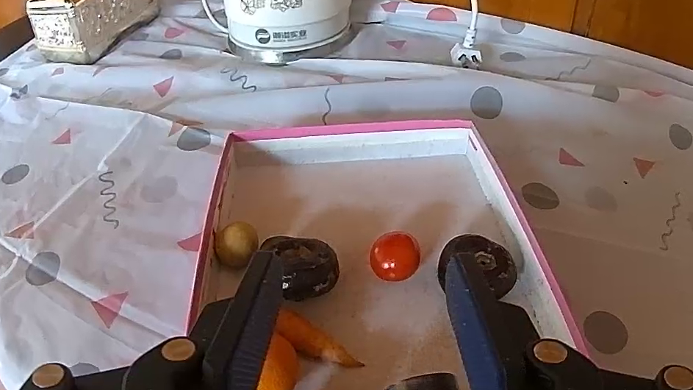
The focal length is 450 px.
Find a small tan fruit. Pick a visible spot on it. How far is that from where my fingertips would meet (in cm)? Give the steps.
Where the fingertips would meet: at (361, 262), depth ≈ 13.1 cm
Small tan fruit: at (237, 240), depth ≈ 24.9 cm
Ahead = object depth - fingertip depth = 24.9 - 13.1 = 11.8 cm
Right of the fingertips ≈ -7.1 cm
Down from the fingertips ≈ 2.0 cm
Total distance = √(ahead² + right² + down²) = √(11.8² + (-7.1)² + 2.0²) = 13.9 cm
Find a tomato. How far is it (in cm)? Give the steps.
Location: (395, 257)
Edge pixels: (370, 256), (420, 256)
Apparent span = 420 - 370 = 50 px
Physical span ≈ 2.8 cm
Depth = focal length × physical span / apparent span = 450 × 2.8 / 50 = 25.2 cm
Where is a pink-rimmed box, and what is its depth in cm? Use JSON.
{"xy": [347, 184], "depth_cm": 32.2}
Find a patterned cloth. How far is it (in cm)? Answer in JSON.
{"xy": [32, 204], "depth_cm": 29.6}
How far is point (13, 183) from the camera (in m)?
0.32
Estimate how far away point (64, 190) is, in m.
0.31
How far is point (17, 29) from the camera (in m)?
0.64
